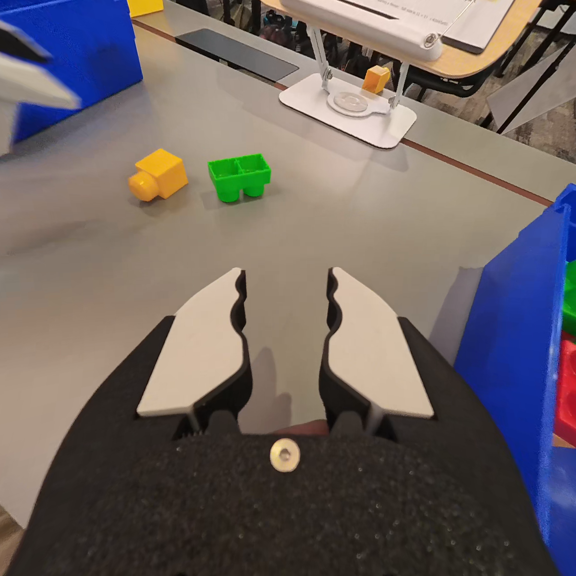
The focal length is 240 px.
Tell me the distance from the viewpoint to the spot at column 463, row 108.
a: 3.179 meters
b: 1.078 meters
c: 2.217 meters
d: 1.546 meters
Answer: c
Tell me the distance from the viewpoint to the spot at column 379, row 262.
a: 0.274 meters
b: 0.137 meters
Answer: a
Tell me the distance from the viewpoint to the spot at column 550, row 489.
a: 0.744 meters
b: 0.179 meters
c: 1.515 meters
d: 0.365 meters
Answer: b
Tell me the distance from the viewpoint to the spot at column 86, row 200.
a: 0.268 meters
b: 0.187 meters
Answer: a
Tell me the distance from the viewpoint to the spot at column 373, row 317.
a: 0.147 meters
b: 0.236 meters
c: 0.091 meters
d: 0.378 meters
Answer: c
